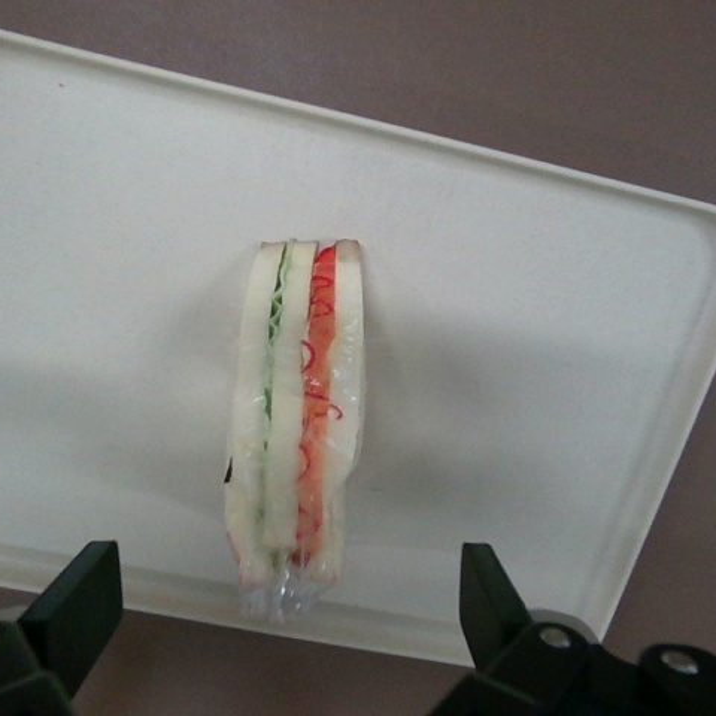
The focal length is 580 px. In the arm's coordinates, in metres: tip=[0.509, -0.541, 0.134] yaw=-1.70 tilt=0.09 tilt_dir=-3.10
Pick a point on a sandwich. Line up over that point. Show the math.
Sandwich: pixel (297, 418)
Going straight down, the gripper lands at: (301, 480)
Gap right in the picture ≈ -0.001 m
Gap up in the picture ≈ 0.019 m
Picture right, in the arm's axes = (cos(yaw), sin(yaw)) = (cos(-1.70), sin(-1.70)) = (-0.129, -0.992)
Picture up, in the arm's axes = (-sin(yaw), cos(yaw)) = (0.992, -0.129)
Move = gap right * picture right + gap up * picture up = -0.001 * (-0.129, -0.992) + 0.019 * (0.992, -0.129) = (0.019, -0.001) m
Goal = tip + move = (0.509, -0.541) + (0.019, -0.001) = (0.528, -0.542) m
Distance to move = sqrt(0.019^2 + (-0.001)^2) = 0.019 m
Lined up before moving (within 0.02 m)? 0.019 < 0.02, so yes
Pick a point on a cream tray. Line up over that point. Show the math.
Cream tray: pixel (528, 299)
Going straight down, the gripper lands at: (301, 480)
Gap right in the picture ≈ 0.106 m
Gap up in the picture ≈ 0.053 m
Picture right, in the arm's axes = (cos(yaw), sin(yaw)) = (cos(-1.70), sin(-1.70)) = (-0.129, -0.992)
Picture up, in the arm's axes = (-sin(yaw), cos(yaw)) = (0.992, -0.129)
Move = gap right * picture right + gap up * picture up = 0.106 * (-0.129, -0.992) + 0.053 * (0.992, -0.129) = (0.039, -0.112) m
Goal = tip + move = (0.509, -0.541) + (0.039, -0.112) = (0.548, -0.653) m
Distance to move = sqrt(0.039^2 + (-0.112)^2) = 0.119 m
Lined up before moving (within 0.02 m)? 0.119 >= 0.02, so no
